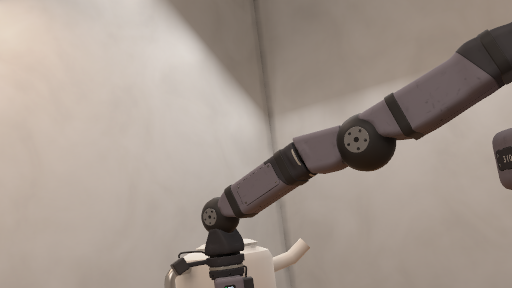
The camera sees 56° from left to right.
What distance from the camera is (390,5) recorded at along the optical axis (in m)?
2.596

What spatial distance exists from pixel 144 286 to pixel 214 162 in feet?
2.509

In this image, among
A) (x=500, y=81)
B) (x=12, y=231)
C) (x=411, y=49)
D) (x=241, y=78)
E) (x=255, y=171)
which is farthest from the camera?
(x=241, y=78)

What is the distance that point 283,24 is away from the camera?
303.4cm

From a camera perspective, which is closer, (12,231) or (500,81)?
(500,81)

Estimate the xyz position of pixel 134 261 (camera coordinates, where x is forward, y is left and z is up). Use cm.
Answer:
(206.8, 51.9, -50.2)

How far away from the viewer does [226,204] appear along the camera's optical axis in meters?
0.855

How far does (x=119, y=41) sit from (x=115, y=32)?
0.044m

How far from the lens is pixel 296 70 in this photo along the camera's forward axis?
2.951 meters

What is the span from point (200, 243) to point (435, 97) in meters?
1.873

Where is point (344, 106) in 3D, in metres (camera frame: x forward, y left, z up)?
(2.732, -0.499, 0.211)

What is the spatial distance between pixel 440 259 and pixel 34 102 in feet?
6.411

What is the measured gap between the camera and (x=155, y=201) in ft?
7.291

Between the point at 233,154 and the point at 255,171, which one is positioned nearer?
the point at 255,171

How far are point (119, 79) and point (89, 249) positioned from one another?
768 millimetres

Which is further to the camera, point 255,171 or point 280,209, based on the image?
point 280,209

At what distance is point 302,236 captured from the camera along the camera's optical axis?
2.853m

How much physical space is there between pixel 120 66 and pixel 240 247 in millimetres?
1571

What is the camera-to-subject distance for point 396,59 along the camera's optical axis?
2.556 metres

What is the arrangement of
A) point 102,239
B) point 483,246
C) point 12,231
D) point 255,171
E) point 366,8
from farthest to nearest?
point 366,8 → point 483,246 → point 102,239 → point 12,231 → point 255,171

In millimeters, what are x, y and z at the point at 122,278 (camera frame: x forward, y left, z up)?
(2005, 553, -557)

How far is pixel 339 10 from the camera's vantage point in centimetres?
278.9

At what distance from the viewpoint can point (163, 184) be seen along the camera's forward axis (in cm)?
228.0
